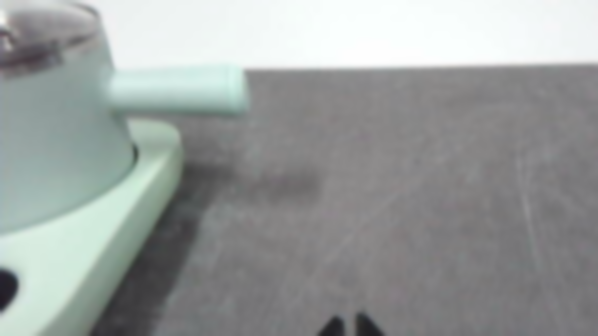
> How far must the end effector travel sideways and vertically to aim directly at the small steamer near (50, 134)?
The move is 0.159 m to the left and 0.020 m up.
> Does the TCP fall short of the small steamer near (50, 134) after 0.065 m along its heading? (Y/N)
Y
